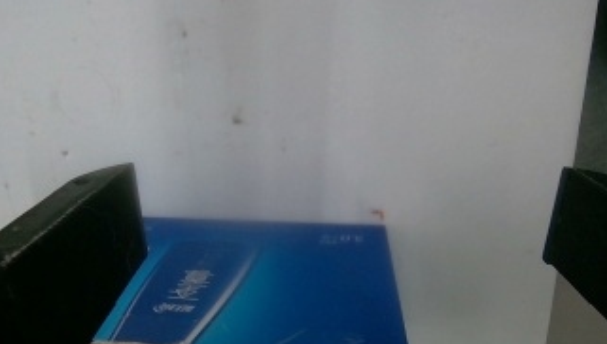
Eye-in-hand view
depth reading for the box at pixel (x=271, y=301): 23.1 cm.
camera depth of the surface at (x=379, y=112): 31.2 cm.
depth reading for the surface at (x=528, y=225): 32.6 cm.
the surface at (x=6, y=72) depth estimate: 33.3 cm.
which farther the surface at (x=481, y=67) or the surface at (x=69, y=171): The surface at (x=69, y=171).
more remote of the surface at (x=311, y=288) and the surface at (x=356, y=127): The surface at (x=356, y=127).
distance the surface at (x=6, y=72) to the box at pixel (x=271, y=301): 29.2 cm.
